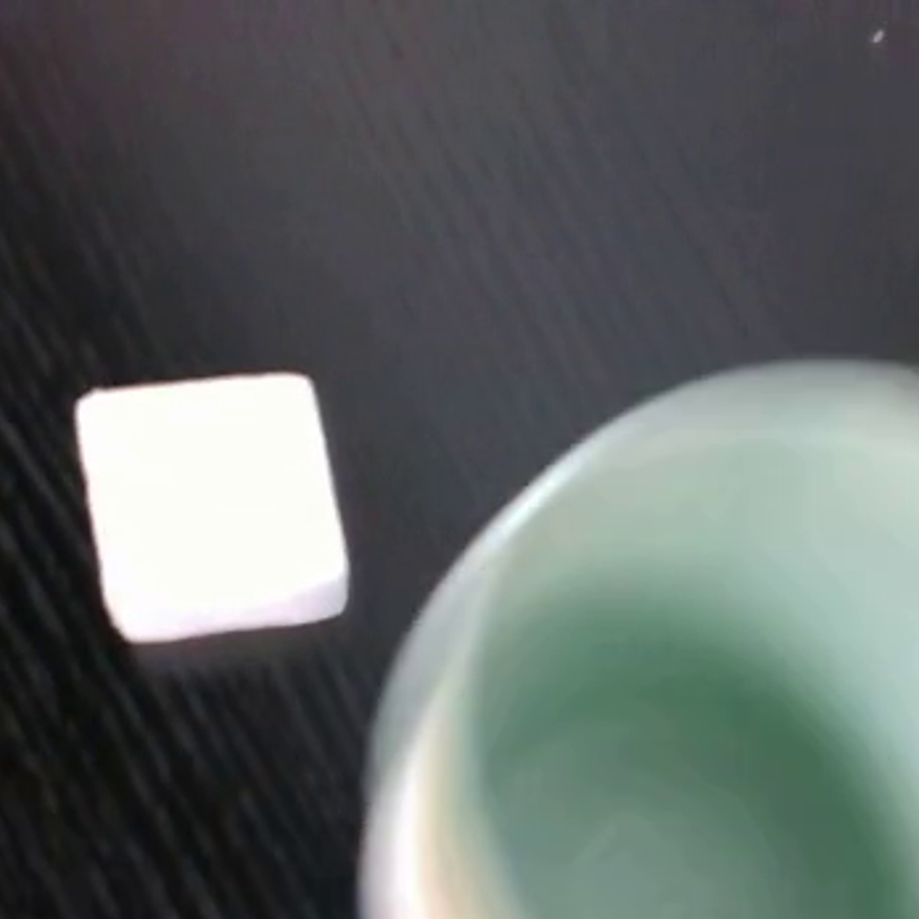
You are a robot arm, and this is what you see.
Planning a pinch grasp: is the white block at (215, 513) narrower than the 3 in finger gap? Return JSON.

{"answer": true}

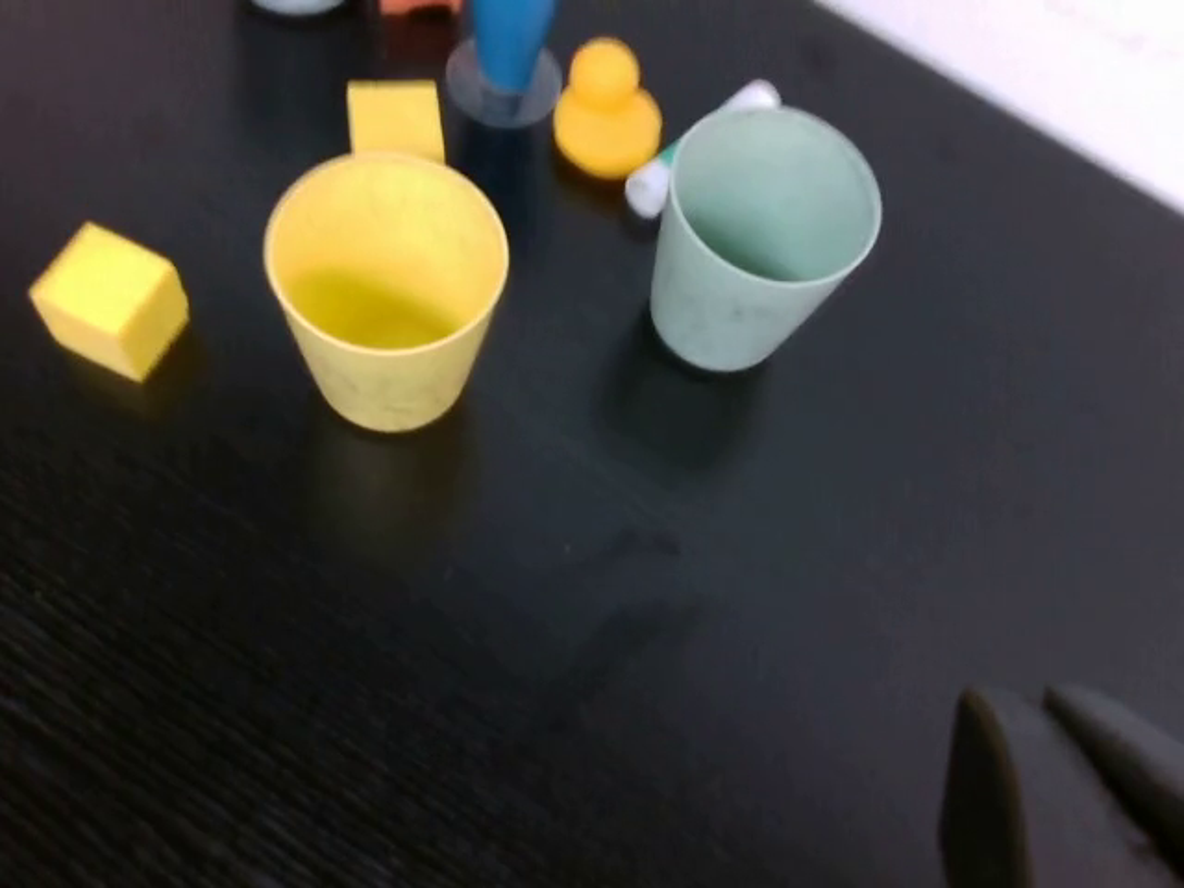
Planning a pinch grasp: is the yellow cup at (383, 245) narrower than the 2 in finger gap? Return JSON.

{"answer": false}

